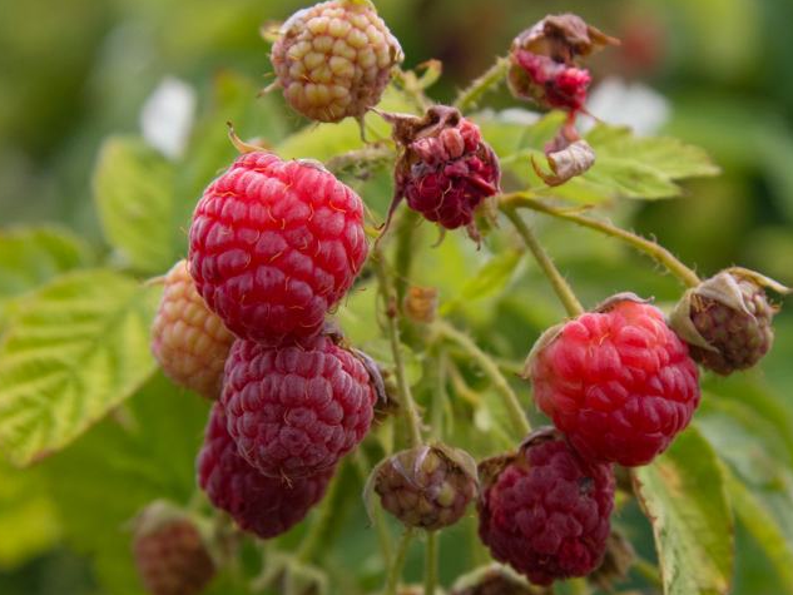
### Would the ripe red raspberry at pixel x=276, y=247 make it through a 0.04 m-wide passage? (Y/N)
Y.

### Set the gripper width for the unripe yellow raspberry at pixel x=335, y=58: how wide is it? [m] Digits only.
0.015

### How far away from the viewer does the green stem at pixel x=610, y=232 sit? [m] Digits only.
0.194

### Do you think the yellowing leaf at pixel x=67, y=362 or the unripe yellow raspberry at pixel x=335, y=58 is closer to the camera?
unripe yellow raspberry

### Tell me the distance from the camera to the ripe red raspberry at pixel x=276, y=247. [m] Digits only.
0.178

